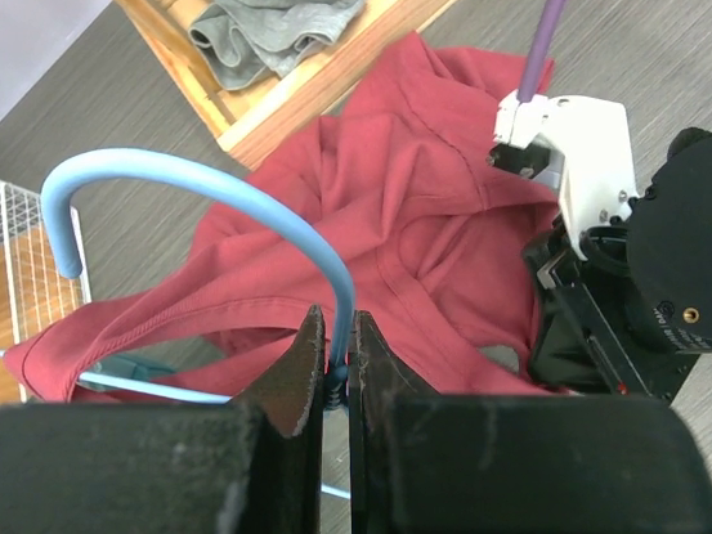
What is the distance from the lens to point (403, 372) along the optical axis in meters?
0.095

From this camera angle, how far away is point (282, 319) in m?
0.317

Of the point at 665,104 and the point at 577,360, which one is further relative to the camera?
the point at 665,104

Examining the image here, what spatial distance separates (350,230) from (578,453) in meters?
0.302

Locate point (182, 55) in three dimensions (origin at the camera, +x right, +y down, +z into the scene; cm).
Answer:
(-14.5, -17.6, 41.5)

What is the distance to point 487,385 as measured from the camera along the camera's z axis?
0.325m

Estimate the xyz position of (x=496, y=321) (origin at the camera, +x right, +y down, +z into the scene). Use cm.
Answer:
(9.8, 3.8, 35.6)

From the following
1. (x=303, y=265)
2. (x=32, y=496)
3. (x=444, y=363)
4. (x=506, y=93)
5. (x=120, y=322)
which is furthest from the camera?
(x=506, y=93)

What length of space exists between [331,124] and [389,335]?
179mm

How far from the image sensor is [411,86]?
0.382 meters

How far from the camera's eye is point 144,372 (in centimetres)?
35.0

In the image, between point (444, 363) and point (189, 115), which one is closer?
point (444, 363)

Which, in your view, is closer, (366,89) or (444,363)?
(444,363)

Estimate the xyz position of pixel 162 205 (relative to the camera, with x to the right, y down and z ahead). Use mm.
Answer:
(-181, -58, 471)

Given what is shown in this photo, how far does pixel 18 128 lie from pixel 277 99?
35.6 cm

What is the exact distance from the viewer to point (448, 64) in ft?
1.303

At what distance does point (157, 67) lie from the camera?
506 mm

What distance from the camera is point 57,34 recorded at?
0.543 meters

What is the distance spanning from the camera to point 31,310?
1.573 feet

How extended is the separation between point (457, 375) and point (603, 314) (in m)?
0.130

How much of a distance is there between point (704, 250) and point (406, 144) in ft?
0.804

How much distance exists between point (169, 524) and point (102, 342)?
23.5 cm

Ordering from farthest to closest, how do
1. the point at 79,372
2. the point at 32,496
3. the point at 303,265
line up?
1. the point at 303,265
2. the point at 79,372
3. the point at 32,496
